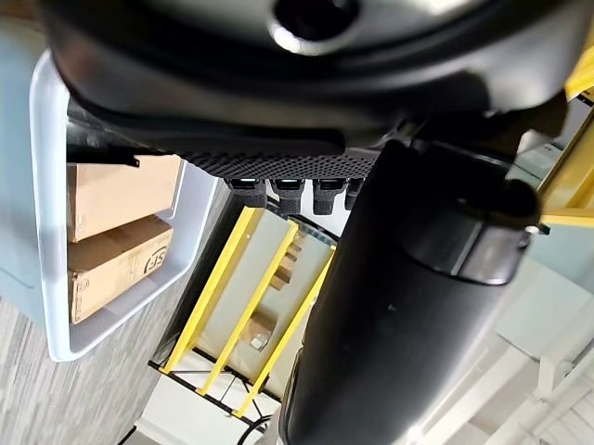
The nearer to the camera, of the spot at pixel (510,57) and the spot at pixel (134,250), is the spot at pixel (510,57).
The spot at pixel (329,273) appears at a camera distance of 3.0 inches.
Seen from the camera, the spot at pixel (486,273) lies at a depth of 2.2 inches.
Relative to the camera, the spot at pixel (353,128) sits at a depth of 2.2 inches.
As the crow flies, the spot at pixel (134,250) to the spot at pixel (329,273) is 26.7 inches.
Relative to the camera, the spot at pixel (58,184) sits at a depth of 13.7 inches.
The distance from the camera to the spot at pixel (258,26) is 1.6 inches.
